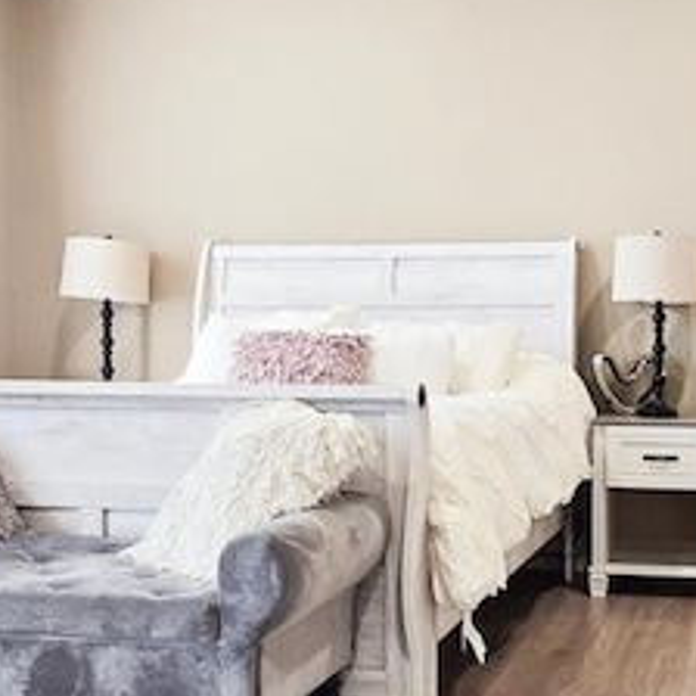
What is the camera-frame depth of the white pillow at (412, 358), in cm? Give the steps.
Opposite edges: (372, 358), (453, 358)
Real size across the line of sight ≈ 27.8 cm
Size in pixels = 453 - 372 = 81 px
Focal length ≈ 1390 px
Distance = focal length * real size / size in pixels = 1390 * 27.8 / 81 = 477.1 cm
